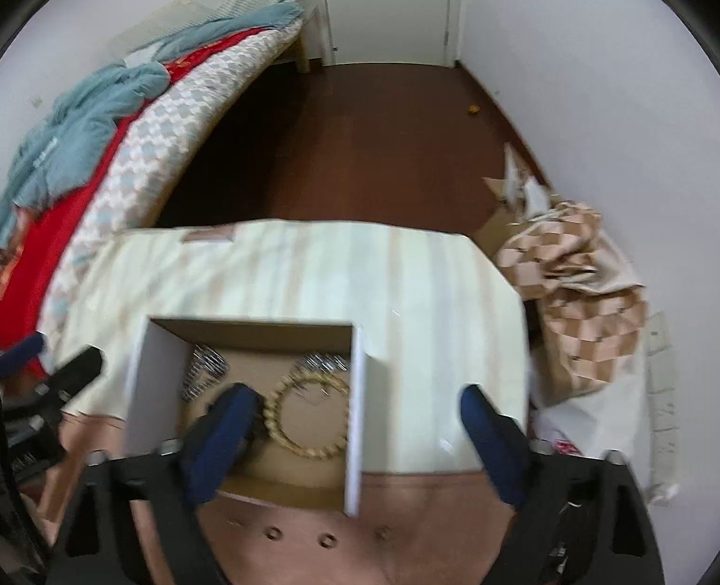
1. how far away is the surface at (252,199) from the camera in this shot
About 97.0 centimeters
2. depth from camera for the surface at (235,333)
About 20.8 centimeters
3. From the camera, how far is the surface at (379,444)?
About 20.9 centimeters
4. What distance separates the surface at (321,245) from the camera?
About 29.7 centimeters
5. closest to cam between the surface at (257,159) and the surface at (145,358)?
The surface at (145,358)
